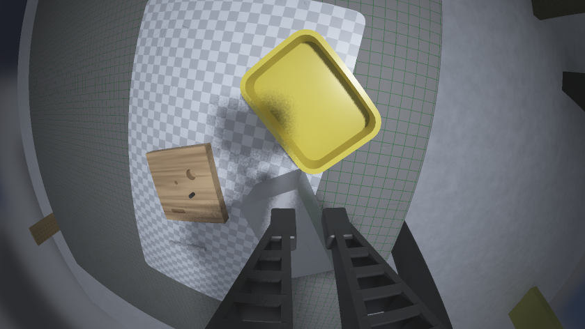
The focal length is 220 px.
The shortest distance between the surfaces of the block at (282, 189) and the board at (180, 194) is 4 centimetres.
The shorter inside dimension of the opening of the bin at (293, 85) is 7 centimetres.
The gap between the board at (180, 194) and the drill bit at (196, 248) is 4 centimetres.
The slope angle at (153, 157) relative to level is 1 degree.
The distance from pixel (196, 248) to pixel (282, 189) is 17 centimetres.
